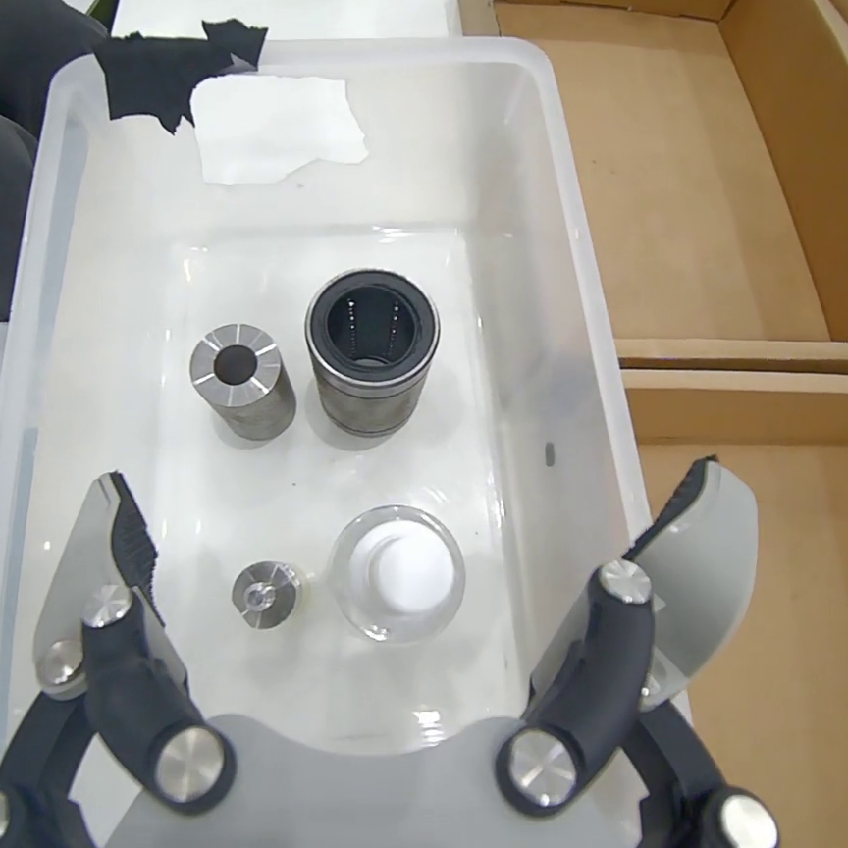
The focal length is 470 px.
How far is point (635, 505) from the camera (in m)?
0.14
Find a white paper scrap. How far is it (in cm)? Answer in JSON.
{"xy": [276, 132], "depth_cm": 21.0}
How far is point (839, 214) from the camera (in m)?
0.25
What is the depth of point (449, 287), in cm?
26.4
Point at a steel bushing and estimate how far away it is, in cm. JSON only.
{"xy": [239, 376], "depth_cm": 20.2}
